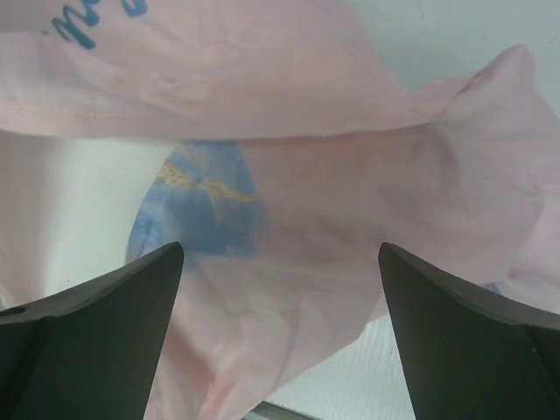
Compare the surface at x=472, y=123 with the surface at x=128, y=353: which one is closer to the camera? -> surface at x=128, y=353
Tell me the distance from the camera to the surface at x=501, y=176. (Unit: centimetres) -> 16
Give me the depth of the surface at x=371, y=266. (Unit: centimetres) -> 17
Does the surface at x=467, y=229 lie beyond 28 centimeters of the camera? Write 1 for yes and 0 for no. -> 0
Now find how far the surface at x=371, y=266 is from the surface at x=501, y=176. (Unit: centimetres) -> 8
So how far away from us is the surface at x=526, y=139 in this picture? (Unit: centimetres) -> 16
Depth estimate for the surface at x=365, y=94, please. (Unit: centimetres) -> 17
